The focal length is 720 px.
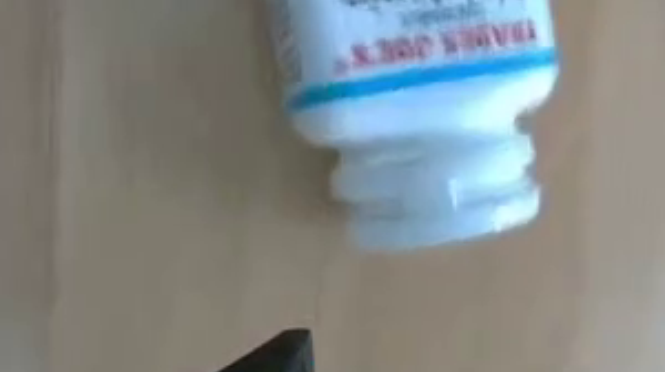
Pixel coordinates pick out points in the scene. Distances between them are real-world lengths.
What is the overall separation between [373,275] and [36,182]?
136 millimetres

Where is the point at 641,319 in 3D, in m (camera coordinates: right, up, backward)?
(0.159, -0.069, -0.346)

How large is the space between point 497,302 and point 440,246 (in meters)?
0.040

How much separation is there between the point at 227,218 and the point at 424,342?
10.3 cm

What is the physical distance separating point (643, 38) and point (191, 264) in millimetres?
242

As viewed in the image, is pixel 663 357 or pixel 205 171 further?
pixel 663 357

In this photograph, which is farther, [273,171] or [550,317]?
[550,317]

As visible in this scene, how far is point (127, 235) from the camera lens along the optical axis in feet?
0.940

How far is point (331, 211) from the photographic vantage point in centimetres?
30.7

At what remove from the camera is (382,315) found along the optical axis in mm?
313

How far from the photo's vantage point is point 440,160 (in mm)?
237

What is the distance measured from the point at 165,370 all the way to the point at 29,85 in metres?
0.118

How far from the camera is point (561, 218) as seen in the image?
1.094 ft

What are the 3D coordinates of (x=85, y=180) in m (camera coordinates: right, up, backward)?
(-0.091, 0.001, -0.284)

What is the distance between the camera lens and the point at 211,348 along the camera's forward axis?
0.293 meters

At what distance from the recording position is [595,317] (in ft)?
1.110

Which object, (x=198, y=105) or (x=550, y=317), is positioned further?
(x=550, y=317)

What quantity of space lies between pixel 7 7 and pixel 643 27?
10.99 inches

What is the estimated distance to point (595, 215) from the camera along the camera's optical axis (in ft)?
1.108

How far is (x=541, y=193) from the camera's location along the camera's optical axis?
0.330 meters

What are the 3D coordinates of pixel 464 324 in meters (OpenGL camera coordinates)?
(0.061, -0.064, -0.322)
